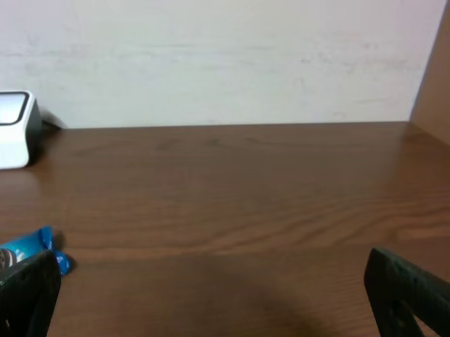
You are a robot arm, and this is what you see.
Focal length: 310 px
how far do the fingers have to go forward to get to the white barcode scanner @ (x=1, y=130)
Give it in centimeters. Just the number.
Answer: 32.6
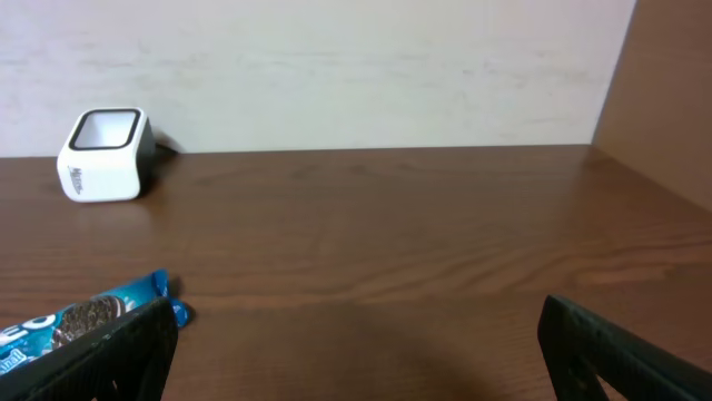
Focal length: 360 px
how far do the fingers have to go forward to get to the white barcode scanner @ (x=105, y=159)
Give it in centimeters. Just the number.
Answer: 32.2
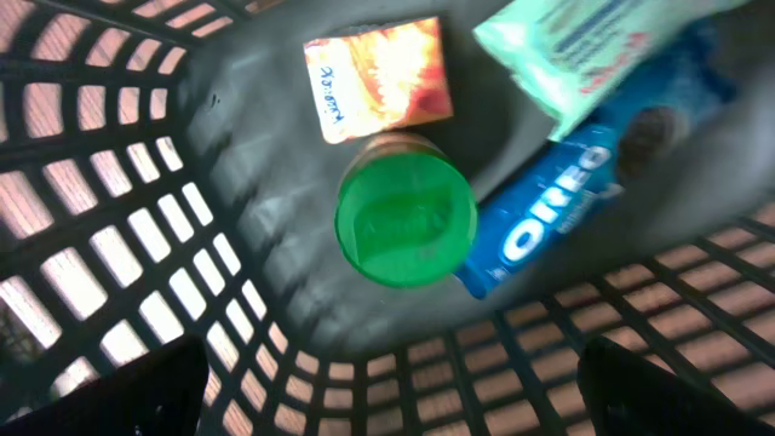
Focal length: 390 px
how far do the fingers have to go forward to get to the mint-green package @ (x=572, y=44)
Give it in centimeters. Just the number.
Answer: 16.5
